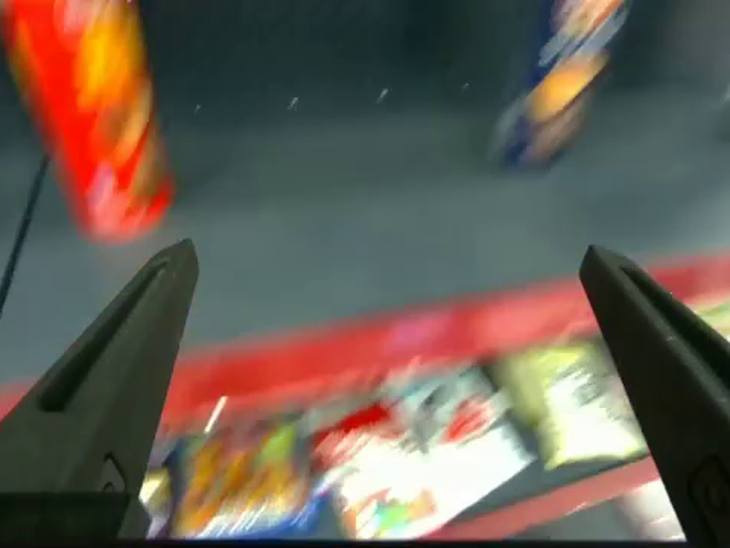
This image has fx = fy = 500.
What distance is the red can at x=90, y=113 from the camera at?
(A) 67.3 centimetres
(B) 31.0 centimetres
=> B
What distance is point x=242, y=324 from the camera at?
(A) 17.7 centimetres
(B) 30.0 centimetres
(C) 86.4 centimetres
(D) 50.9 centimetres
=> B
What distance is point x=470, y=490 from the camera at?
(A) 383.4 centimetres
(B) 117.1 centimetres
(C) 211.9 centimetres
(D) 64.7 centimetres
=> D
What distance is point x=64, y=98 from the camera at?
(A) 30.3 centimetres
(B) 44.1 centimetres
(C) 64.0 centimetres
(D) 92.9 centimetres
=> A
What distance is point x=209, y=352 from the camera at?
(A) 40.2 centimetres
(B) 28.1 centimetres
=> B
